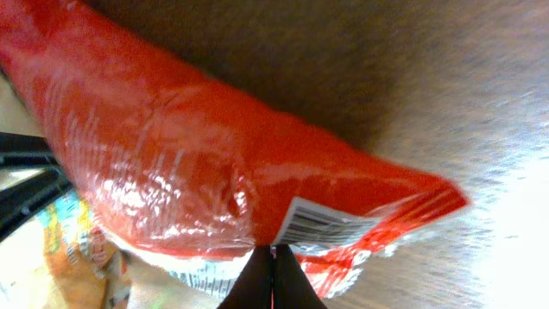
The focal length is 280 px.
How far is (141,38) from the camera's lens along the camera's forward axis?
0.096 meters

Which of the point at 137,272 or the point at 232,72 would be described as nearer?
the point at 232,72

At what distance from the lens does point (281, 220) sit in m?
0.080

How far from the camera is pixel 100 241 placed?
0.619ft

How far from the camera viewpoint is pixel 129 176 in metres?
0.090

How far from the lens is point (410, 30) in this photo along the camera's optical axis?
62 millimetres

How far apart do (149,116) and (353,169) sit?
0.062 metres

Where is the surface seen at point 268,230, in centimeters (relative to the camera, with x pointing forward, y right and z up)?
(8.2, -0.2, -2.2)

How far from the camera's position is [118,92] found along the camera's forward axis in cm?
8.8

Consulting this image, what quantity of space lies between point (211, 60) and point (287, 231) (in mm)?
58

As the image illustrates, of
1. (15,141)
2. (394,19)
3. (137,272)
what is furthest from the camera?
(137,272)

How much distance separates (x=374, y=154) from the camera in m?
0.082

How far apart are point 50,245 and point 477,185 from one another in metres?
0.216

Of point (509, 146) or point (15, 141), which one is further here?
point (15, 141)

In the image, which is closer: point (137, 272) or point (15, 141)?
point (15, 141)

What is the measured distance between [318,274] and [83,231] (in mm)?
159

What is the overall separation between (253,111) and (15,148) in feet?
0.341

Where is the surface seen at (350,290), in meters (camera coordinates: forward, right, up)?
(0.119, 0.032, -0.058)

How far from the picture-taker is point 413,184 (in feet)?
0.242

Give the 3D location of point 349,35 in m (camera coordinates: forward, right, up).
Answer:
(0.068, 0.018, 0.029)

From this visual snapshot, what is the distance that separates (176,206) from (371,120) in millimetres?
64

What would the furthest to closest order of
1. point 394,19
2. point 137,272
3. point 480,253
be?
1. point 137,272
2. point 480,253
3. point 394,19

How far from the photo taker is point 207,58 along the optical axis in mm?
89
